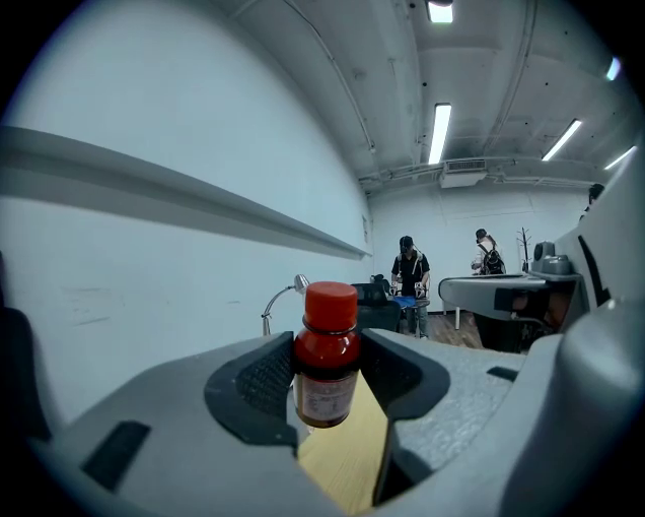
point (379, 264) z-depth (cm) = 369
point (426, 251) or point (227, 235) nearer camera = point (227, 235)
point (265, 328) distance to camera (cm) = 56
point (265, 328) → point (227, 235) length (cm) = 51
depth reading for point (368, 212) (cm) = 369
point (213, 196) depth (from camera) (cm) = 60
